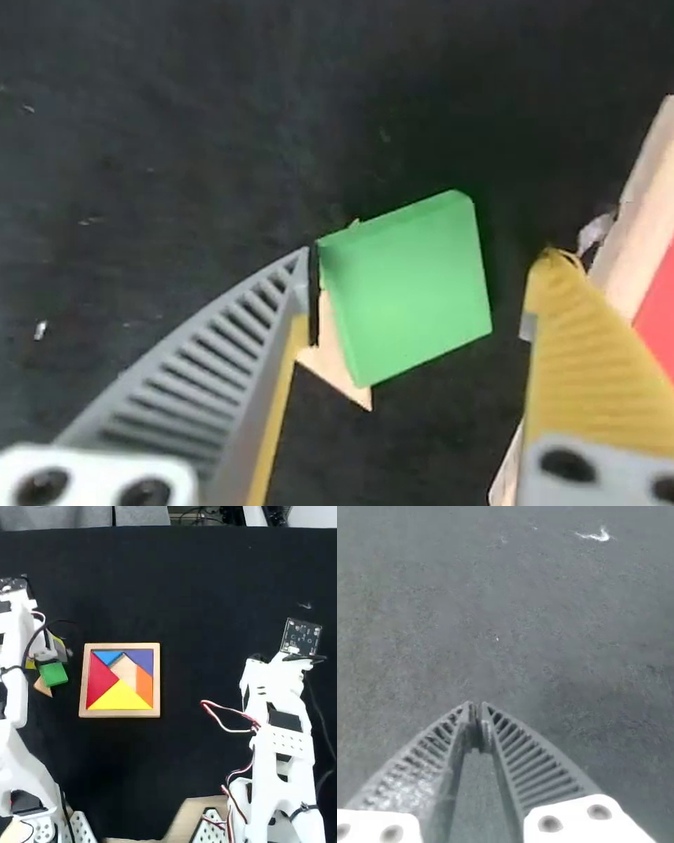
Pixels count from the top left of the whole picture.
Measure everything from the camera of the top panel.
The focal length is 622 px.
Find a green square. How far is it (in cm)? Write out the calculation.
Location: (405, 287)
Edge pixels: (334, 314), (483, 263)
Size in the image = sqrt((483 - 334)^2 + (314 - 263)^2) = 157 px
Actual size ≈ 3.4 cm
Depth = focal length * actual size / size in the image = 622 * 3.4 / 157 = 13.5 cm
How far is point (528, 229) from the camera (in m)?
0.14
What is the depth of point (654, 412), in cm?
8.3
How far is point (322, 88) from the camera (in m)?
0.13
